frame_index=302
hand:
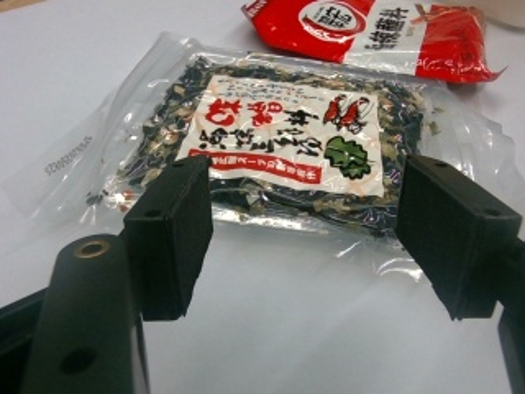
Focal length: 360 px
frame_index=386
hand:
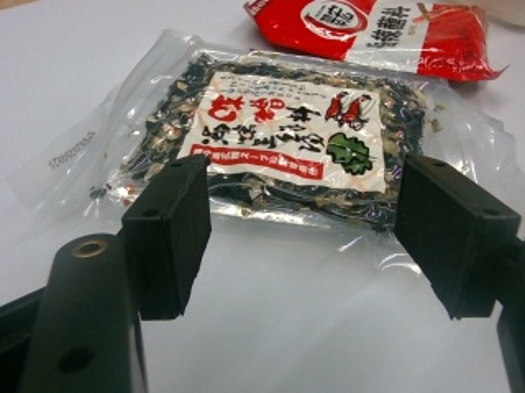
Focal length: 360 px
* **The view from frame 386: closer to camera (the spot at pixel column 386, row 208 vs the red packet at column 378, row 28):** the spot at pixel column 386, row 208
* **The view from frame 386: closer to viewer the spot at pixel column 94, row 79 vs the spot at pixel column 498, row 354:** the spot at pixel column 498, row 354
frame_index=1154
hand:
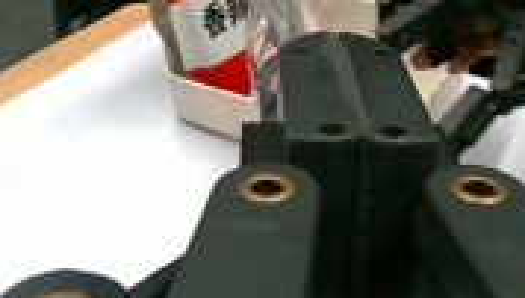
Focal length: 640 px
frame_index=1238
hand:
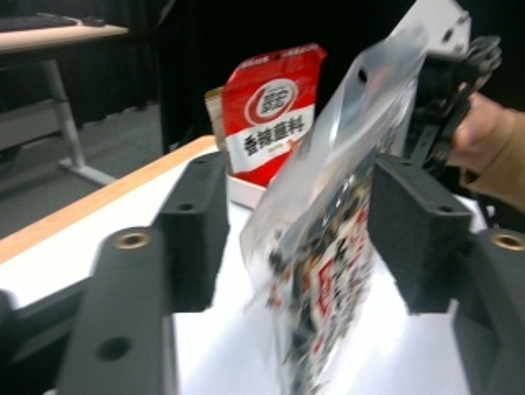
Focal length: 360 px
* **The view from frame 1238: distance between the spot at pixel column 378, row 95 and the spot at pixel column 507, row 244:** 10.6 cm
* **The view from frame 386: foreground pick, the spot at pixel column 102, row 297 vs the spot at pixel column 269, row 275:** the spot at pixel column 102, row 297
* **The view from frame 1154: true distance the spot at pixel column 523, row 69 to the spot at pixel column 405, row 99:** 21.3 cm
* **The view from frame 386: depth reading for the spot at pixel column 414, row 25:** 32.3 cm
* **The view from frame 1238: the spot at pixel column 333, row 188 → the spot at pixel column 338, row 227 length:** 2.3 cm
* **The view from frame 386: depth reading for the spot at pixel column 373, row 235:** 17.2 cm
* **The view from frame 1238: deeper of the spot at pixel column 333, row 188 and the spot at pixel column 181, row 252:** the spot at pixel column 333, row 188
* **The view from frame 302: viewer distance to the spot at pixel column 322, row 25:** 32.4 cm
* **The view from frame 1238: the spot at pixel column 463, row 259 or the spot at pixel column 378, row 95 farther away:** the spot at pixel column 378, row 95
